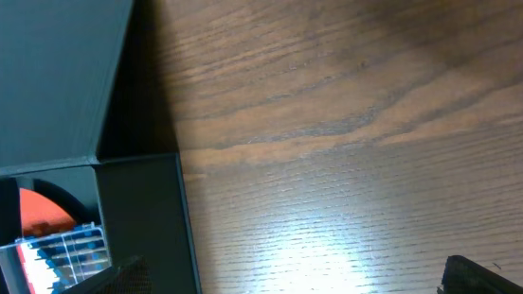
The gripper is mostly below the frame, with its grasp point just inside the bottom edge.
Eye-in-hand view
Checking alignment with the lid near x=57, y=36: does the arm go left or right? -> left
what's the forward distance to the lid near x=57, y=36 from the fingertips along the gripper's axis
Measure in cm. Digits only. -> 19.4
